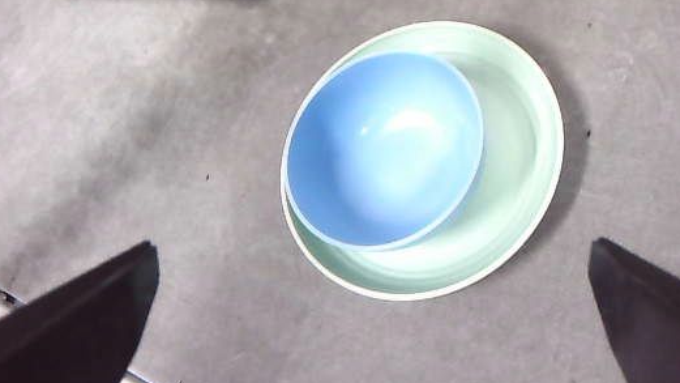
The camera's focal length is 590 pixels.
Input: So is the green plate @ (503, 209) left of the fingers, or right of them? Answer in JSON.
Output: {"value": "right"}
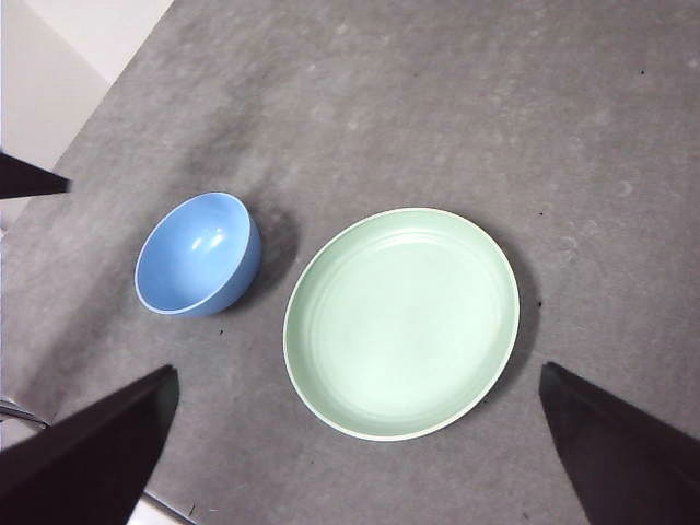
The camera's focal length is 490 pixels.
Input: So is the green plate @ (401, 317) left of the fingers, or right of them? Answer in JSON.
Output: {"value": "right"}
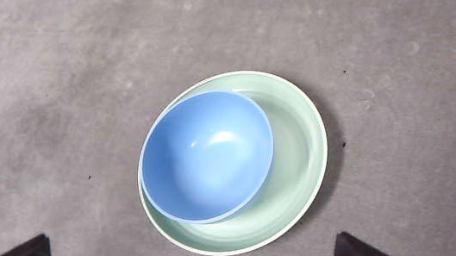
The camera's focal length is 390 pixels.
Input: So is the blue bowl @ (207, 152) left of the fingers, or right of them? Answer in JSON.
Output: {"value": "right"}
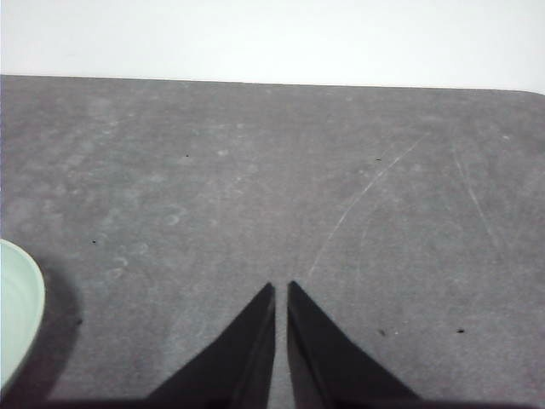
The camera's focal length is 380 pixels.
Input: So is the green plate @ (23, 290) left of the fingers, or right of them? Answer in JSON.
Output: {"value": "left"}
